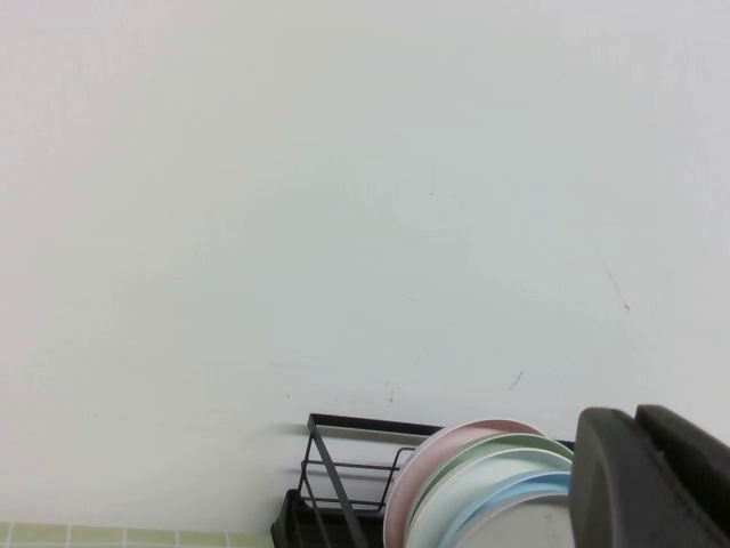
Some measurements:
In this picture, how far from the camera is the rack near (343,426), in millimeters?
725 mm
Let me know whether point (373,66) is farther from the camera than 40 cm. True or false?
True
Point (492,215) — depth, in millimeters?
690 mm
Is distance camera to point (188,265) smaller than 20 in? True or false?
False
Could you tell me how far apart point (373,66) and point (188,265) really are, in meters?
0.245 m
